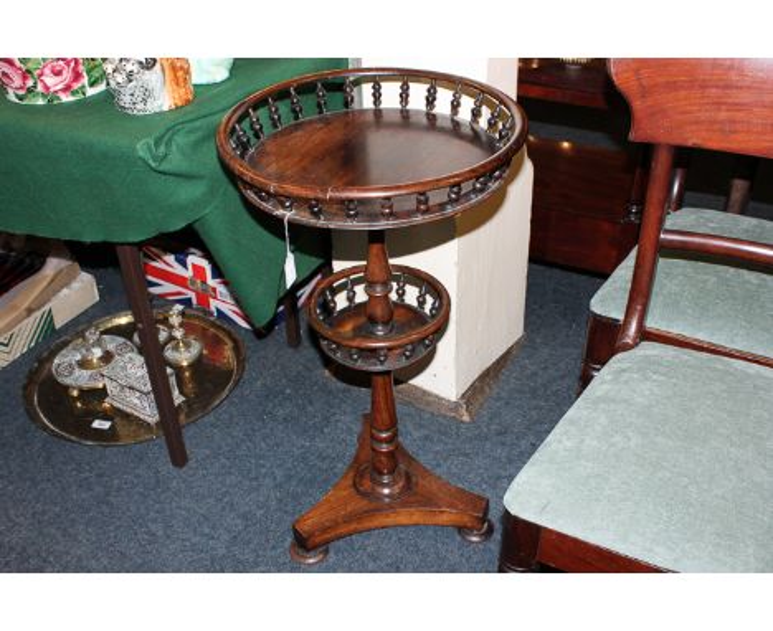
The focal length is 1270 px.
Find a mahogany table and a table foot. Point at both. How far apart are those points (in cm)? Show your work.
Mahogany table: at (377, 296), depth ≈ 209.2 cm
Table foot: at (388, 507), depth ≈ 228.1 cm
Gap across the image ≈ 37.7 cm
Depth gap = 228.1 − 209.2 = 18.9 cm
Distance = √(gap across the image² + depth gap²) = √(37.7² + 18.9²) = 42.2 cm
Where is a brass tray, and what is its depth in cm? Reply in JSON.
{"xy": [116, 422], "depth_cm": 260.6}
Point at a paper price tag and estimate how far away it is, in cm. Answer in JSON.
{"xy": [289, 256], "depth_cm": 197.2}
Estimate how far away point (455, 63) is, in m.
2.216
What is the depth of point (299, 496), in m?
2.422
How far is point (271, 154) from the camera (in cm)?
203.9
